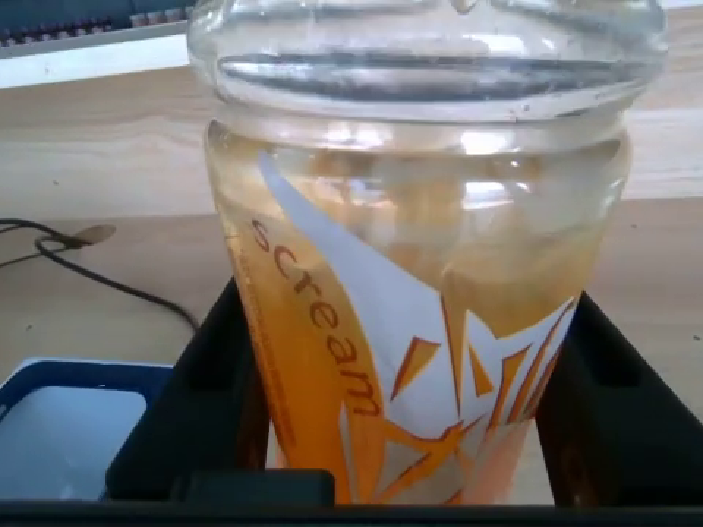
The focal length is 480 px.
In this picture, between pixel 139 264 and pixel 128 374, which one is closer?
pixel 128 374

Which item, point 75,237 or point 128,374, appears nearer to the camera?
point 128,374

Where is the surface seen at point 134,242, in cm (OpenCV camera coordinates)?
(-17.7, -1.7, 39.7)

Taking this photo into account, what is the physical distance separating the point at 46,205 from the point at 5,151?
0.185 feet

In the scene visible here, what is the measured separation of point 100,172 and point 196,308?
8.01 inches

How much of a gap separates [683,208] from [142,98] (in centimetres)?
43.0

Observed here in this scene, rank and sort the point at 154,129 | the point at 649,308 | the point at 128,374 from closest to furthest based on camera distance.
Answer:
the point at 128,374, the point at 649,308, the point at 154,129

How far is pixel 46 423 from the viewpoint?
0.18 m

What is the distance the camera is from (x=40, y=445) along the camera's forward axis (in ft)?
0.59

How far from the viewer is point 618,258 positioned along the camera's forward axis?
12.96 inches

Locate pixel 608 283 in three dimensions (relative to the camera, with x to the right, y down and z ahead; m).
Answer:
(0.169, 0.013, 0.308)

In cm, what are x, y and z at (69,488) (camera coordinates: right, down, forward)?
(-9.8, 7.9, 16.9)

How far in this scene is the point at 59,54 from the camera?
33.5cm

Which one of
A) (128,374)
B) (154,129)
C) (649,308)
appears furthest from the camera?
(154,129)

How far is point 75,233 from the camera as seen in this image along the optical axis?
1.428 ft

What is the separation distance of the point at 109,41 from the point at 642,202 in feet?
1.36

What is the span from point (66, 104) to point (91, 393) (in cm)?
30.0

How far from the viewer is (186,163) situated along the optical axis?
39.8 cm

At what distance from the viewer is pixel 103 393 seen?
190 mm

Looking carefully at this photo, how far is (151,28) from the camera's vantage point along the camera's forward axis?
1.076ft

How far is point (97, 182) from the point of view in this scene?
17.02 inches

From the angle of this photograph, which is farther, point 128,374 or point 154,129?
point 154,129
